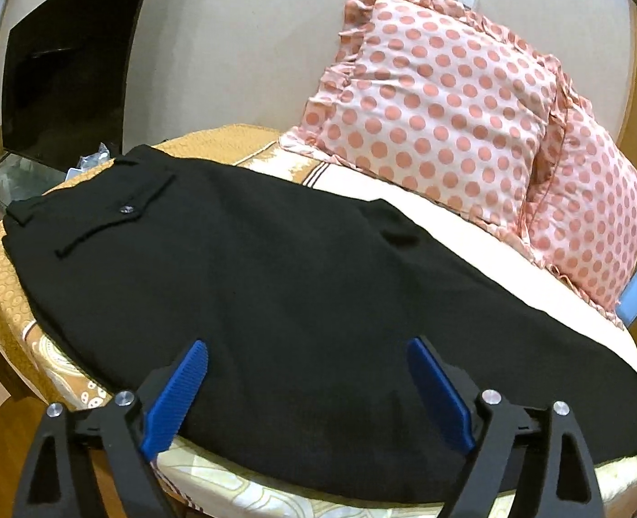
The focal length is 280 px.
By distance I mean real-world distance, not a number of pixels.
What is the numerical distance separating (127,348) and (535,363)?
0.273 m

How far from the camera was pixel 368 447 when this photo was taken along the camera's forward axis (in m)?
0.103

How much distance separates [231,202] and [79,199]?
0.133 metres

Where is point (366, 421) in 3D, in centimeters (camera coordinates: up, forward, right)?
(-7.7, 11.4, 2.3)

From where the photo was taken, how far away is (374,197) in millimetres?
386

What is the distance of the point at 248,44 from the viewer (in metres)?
0.506

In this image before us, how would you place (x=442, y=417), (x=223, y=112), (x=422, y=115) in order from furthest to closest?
(x=223, y=112)
(x=422, y=115)
(x=442, y=417)

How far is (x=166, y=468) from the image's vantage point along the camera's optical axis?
0.259 ft

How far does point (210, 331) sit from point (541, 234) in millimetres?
618

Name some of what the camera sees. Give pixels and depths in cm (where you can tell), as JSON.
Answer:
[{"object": "black pants", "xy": [287, 298], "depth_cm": 16.2}, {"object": "dotted pillows", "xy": [436, 107], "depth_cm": 40.1}, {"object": "bed", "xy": [1, 288]}]

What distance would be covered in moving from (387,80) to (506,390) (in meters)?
0.481

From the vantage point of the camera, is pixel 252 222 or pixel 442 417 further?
pixel 252 222

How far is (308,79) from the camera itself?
1.753ft

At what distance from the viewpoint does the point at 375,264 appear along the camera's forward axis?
199 millimetres

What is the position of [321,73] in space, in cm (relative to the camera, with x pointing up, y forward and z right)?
(41.2, 52.1, 1.1)

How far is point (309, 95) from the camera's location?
55.3 centimetres

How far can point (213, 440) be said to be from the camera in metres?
0.087

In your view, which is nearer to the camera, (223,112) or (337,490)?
(337,490)
